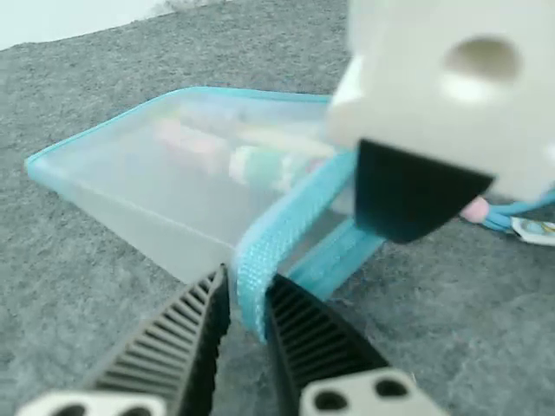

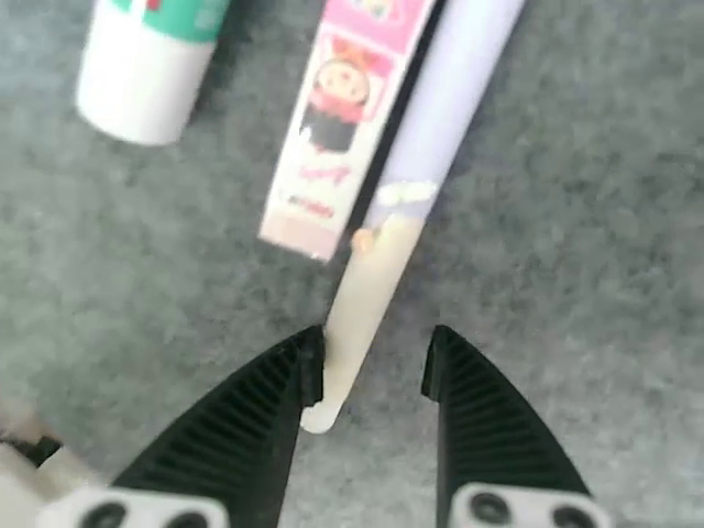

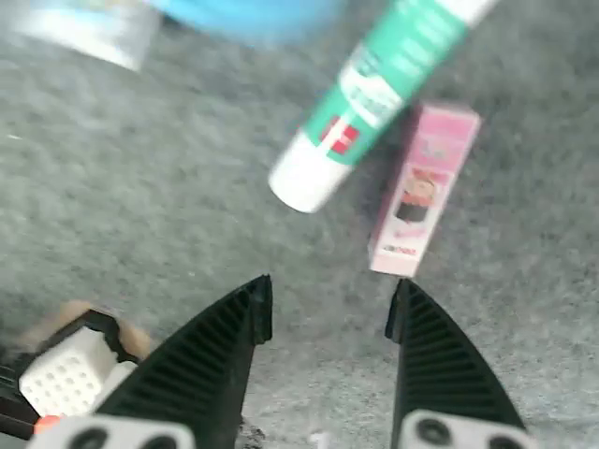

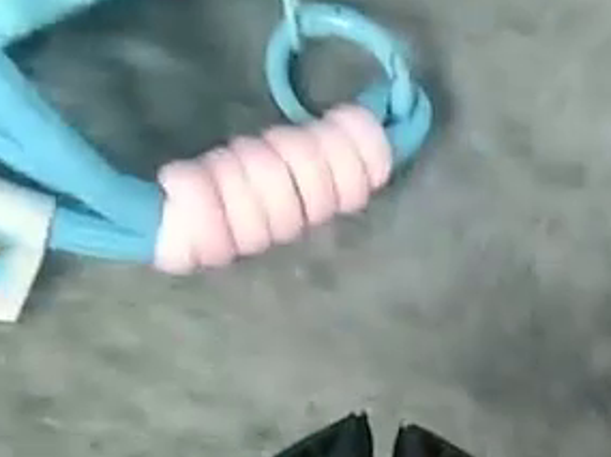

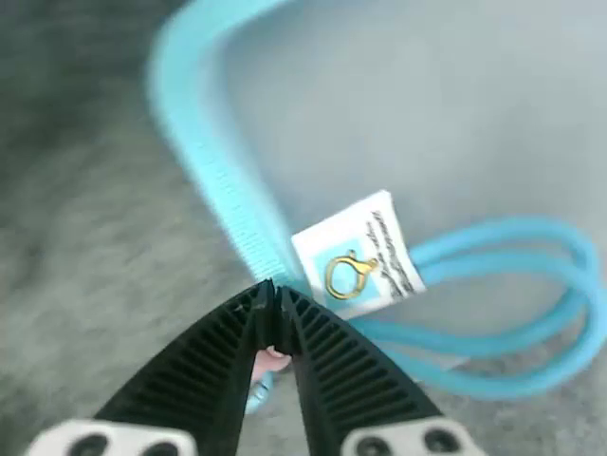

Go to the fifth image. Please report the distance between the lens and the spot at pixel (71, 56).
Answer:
11.8cm
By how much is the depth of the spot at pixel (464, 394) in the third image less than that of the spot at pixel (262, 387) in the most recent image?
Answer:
7.0cm
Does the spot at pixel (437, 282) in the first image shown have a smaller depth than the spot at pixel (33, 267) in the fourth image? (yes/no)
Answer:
no
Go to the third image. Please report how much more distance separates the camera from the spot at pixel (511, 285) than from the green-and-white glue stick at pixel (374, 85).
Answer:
5.2cm
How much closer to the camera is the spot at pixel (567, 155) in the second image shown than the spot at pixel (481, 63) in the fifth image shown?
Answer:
2.4cm
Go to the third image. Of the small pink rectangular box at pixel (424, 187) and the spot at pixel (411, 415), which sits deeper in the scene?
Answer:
the small pink rectangular box at pixel (424, 187)
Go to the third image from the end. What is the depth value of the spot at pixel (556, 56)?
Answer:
12.2cm
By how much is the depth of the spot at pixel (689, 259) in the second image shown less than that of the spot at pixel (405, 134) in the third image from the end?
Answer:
2.8cm
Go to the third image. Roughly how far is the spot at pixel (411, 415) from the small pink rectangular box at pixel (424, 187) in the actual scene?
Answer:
7.5cm
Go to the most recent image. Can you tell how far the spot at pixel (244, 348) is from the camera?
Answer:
10.3cm
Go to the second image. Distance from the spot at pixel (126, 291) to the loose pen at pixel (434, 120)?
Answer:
9.4cm
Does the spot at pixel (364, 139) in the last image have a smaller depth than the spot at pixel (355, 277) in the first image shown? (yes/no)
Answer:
yes
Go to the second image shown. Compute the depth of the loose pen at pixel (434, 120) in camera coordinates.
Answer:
9.4cm
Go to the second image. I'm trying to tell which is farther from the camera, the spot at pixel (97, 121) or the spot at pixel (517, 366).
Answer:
the spot at pixel (517, 366)
